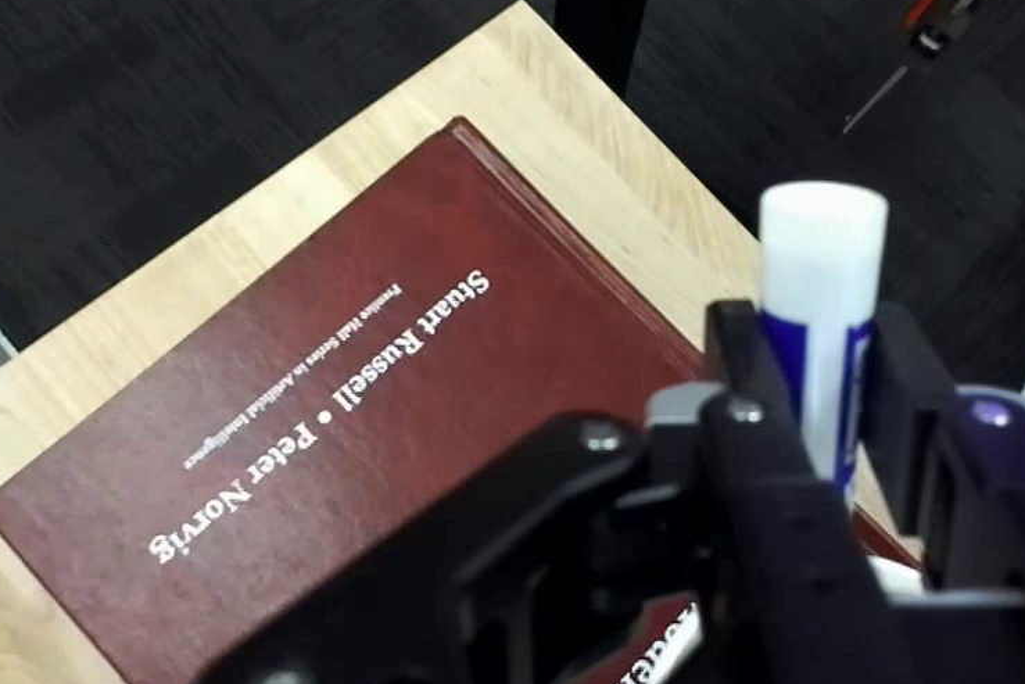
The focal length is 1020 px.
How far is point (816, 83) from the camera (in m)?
1.443
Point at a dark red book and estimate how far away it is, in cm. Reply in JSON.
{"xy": [445, 325], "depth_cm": 34.2}
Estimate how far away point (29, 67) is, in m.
1.297
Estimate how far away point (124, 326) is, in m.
0.366
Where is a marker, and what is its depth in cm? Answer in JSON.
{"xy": [821, 217], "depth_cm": 15.7}
